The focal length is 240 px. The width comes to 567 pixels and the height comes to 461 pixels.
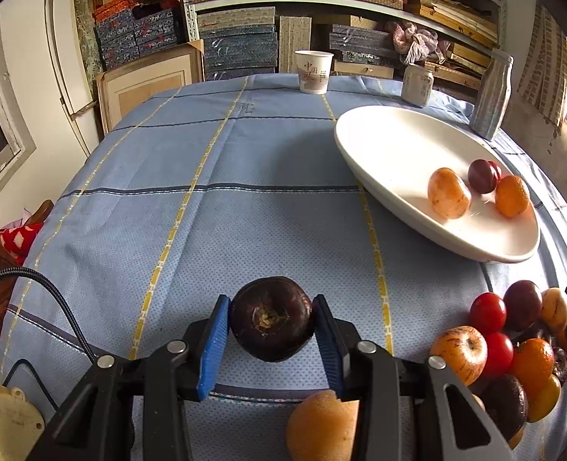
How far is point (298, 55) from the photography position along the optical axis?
35.4cm

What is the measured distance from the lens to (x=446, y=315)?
0.132 m

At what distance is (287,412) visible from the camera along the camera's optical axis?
0.327 ft

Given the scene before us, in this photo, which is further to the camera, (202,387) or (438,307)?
(438,307)

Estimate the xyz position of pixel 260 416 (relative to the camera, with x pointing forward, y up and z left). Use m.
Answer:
(0.098, -0.097, 0.011)

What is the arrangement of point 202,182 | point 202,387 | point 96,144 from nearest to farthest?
point 202,387
point 202,182
point 96,144

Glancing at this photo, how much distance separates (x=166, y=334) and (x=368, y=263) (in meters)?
0.143

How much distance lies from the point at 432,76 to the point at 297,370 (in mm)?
555

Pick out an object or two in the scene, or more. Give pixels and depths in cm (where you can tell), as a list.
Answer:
- speckled yellow fruit (449, 194): 15.6 cm
- dark plum (482, 176)
- white dish (392, 141): 26.3 cm
- dark mangosteen (270, 319): 10.5 cm
- pale orange fruit (321, 433): 7.2 cm
- blue checked worktop (204, 219): 18.8 cm

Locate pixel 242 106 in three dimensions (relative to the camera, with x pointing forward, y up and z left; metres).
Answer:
(0.355, 0.203, 0.065)

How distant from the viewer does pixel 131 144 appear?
11.06 inches

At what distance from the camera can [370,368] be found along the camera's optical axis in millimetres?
66

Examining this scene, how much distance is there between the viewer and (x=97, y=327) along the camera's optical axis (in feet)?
0.402

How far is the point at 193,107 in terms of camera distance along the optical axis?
14.66 inches

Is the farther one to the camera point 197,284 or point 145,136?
point 145,136

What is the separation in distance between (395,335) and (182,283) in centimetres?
14.2

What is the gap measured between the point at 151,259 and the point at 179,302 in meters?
0.046

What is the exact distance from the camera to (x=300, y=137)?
277mm
